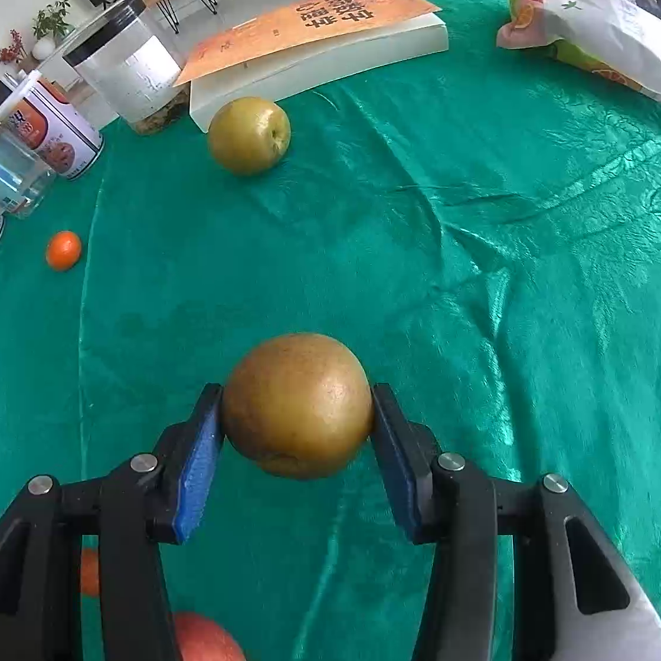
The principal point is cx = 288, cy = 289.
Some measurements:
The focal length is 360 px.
Give the position of the small mandarin in the camera frame (x right, y down, z forward), in mm. -> (-184, -38, 244)
Provide the 3D position vector of the golden-brown pear in the camera's frame, axes x right, y down, z forward, in mm. -> (0, 28, 93)
